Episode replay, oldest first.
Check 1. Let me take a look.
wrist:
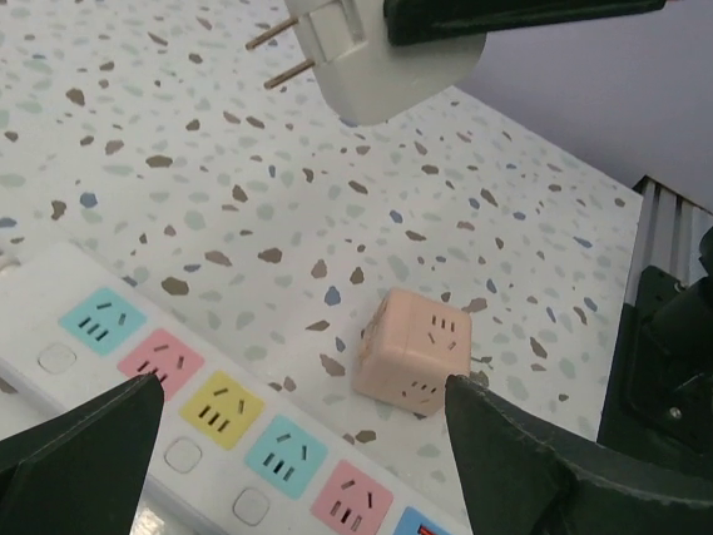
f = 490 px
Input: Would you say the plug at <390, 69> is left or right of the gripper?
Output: The plug at <390, 69> lies to the gripper's right.
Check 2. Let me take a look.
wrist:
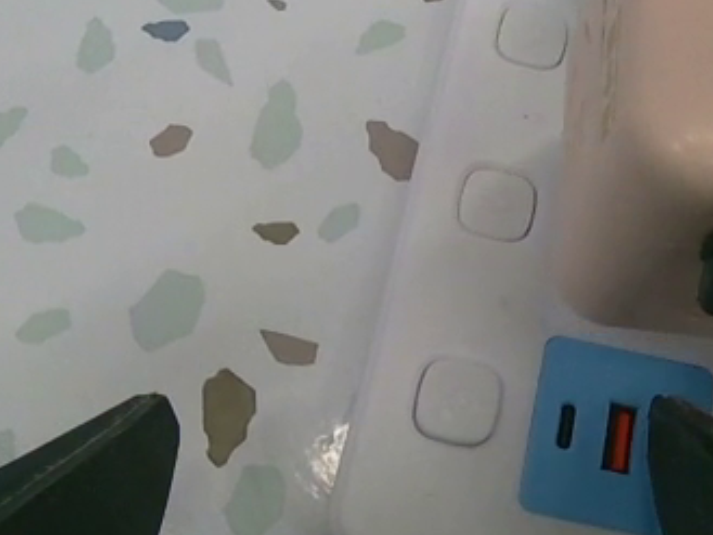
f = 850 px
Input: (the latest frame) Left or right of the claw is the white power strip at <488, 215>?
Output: Compared with the jaws, the white power strip at <488, 215> is off to the right.
